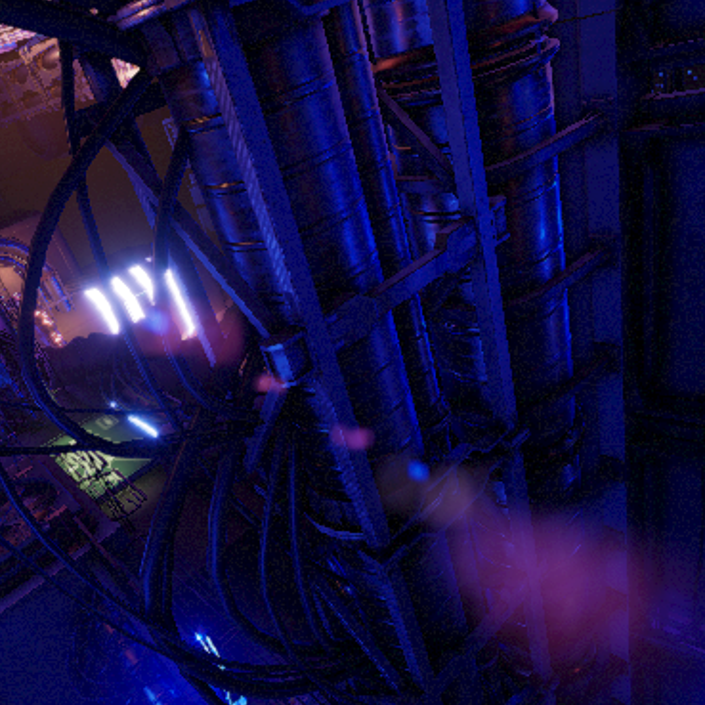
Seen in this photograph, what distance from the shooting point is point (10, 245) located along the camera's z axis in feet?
175

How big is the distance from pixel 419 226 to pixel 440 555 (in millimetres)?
3881

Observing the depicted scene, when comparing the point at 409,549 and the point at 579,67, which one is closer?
the point at 409,549

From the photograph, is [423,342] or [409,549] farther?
[423,342]

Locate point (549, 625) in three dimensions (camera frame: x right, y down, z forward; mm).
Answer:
(3233, 4572, 10059)

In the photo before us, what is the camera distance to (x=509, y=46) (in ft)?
20.2

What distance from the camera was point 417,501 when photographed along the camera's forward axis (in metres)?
6.32

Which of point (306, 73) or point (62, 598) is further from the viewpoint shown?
point (62, 598)

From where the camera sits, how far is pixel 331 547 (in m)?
27.0

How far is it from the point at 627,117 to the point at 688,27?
898mm

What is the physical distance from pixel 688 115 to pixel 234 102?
5.22m

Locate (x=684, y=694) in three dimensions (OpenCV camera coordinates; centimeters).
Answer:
(630, 657, 1164)

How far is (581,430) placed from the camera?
341 inches

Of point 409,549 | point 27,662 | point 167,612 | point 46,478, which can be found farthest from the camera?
point 46,478

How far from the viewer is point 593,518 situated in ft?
34.1

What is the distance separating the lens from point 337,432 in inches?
209

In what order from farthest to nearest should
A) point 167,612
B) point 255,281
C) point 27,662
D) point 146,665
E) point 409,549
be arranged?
point 27,662, point 146,665, point 409,549, point 167,612, point 255,281

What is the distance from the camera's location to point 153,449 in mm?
5457

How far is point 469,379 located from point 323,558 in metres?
20.7

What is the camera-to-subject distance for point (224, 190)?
495 cm

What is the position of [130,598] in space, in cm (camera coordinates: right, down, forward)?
(-550, 611, 1421)

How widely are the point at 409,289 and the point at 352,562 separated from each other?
3.44 m

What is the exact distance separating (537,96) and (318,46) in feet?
8.98
